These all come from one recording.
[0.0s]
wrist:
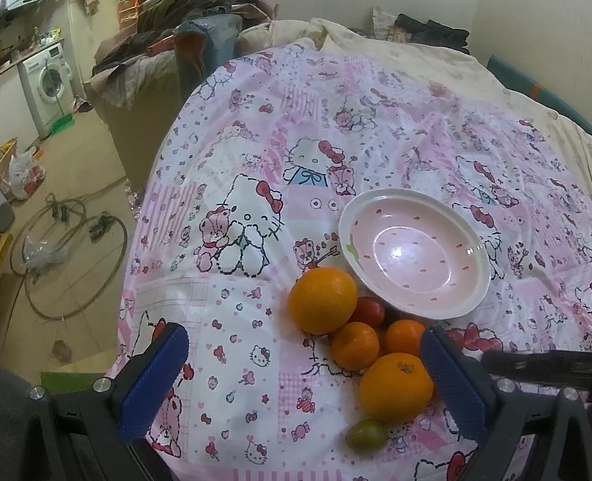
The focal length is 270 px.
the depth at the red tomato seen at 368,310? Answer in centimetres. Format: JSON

{"result_cm": 23.9}

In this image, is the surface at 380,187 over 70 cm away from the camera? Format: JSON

{"result": false}

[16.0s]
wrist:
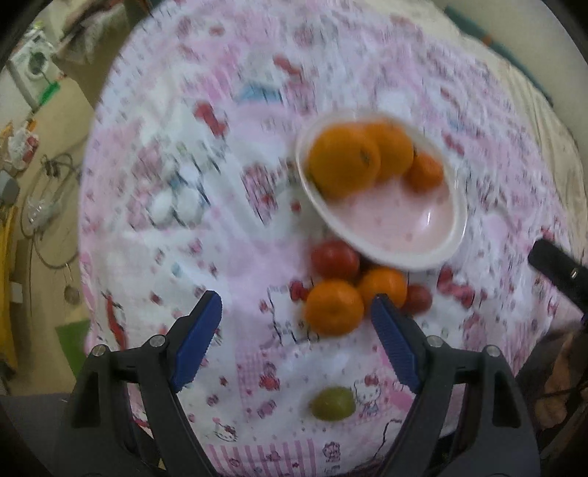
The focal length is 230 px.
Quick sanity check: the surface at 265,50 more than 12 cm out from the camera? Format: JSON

{"result": true}

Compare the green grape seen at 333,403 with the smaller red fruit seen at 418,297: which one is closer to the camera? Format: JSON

{"result": "green grape"}

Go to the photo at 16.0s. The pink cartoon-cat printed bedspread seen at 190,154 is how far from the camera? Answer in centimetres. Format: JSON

{"result_cm": 17.0}

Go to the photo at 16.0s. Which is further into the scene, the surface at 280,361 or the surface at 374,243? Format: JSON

{"result": "surface at 374,243"}

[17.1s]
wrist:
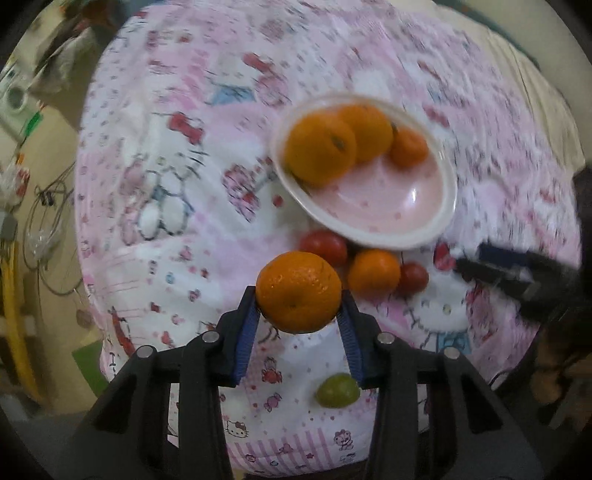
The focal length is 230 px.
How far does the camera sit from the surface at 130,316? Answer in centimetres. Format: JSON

{"result_cm": 14.1}

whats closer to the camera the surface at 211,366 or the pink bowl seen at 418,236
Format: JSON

{"result": "surface at 211,366"}

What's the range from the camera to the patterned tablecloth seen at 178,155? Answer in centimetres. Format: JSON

{"result_cm": 17.6}

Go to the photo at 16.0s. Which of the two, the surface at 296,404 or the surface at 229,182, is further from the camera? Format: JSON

{"result": "surface at 229,182"}

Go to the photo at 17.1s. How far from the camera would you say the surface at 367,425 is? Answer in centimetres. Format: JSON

{"result_cm": 13.4}

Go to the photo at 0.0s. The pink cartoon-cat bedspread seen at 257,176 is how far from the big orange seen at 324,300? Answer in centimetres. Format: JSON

{"result_cm": 19.1}

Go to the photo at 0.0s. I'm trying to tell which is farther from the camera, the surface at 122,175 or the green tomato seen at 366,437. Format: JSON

{"result": "surface at 122,175"}

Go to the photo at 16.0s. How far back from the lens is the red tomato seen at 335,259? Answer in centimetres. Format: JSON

{"result_cm": 16.4}

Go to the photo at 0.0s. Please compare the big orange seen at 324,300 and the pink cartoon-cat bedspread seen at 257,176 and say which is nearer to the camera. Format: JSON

{"result": "big orange"}

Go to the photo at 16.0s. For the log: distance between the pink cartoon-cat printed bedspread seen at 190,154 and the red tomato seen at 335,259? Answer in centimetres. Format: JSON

{"result_cm": 14.7}

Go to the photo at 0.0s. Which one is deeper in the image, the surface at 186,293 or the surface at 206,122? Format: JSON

{"result": "surface at 206,122"}

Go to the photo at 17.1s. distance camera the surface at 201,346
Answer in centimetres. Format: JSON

{"result_cm": 6.7}

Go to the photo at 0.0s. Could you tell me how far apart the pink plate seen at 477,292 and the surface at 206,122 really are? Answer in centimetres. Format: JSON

{"result_cm": 47.1}

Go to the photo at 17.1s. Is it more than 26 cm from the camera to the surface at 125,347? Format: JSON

{"result": false}

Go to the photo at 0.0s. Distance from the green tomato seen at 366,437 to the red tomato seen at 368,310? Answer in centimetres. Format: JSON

{"result_cm": 11.5}

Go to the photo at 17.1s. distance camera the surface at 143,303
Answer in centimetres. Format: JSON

{"result_cm": 14.3}

